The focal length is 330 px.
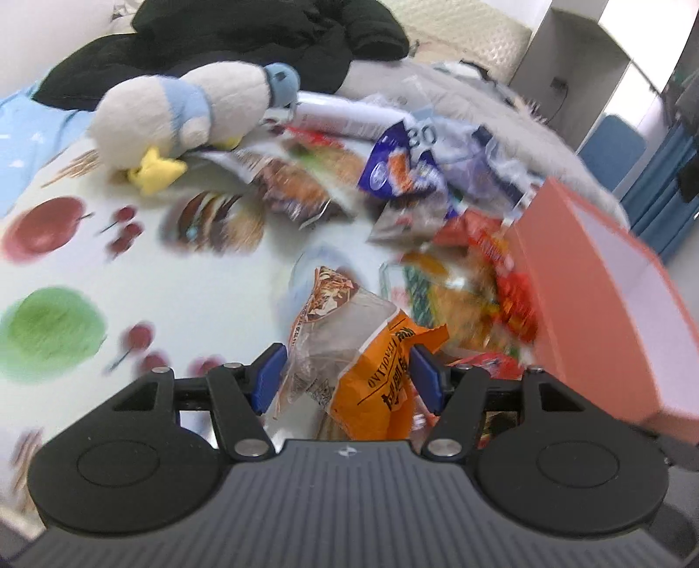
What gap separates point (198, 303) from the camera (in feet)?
0.746

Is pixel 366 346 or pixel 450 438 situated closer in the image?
pixel 450 438

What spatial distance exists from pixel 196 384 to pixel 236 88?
1.080 ft

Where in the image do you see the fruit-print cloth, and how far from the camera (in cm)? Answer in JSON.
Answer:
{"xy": [184, 297], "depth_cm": 22.6}

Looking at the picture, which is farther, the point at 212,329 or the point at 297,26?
the point at 297,26

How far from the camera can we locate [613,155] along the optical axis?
1.274 metres

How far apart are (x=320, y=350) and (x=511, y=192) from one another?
45.3 centimetres

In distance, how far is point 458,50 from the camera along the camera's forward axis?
58.26 inches

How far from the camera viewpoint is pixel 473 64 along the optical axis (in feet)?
4.359

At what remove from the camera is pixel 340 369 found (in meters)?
0.130

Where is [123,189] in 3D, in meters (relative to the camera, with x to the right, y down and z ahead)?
(-0.236, -0.089, 0.275)

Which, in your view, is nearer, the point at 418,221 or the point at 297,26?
the point at 418,221

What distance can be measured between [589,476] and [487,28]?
213.8 centimetres

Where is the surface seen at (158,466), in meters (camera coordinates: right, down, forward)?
(-0.037, 0.037, 0.047)

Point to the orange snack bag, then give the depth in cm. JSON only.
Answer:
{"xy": [376, 363], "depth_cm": 13.0}

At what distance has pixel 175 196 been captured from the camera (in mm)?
296

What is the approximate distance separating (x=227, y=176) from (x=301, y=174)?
9.7 cm

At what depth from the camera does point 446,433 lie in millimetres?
64

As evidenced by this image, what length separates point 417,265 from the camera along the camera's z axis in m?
0.339
